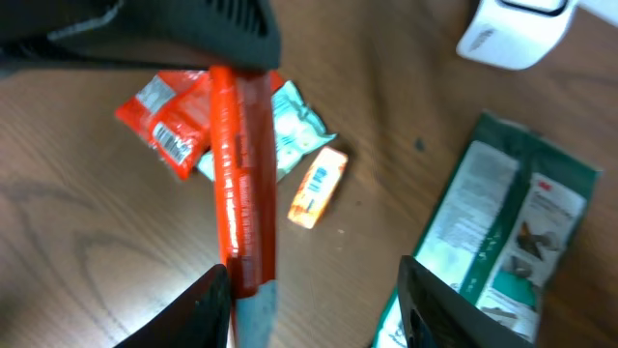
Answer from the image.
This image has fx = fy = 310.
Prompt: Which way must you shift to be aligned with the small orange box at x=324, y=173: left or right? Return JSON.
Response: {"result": "right"}

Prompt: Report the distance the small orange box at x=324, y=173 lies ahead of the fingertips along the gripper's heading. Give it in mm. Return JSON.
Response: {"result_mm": 189}

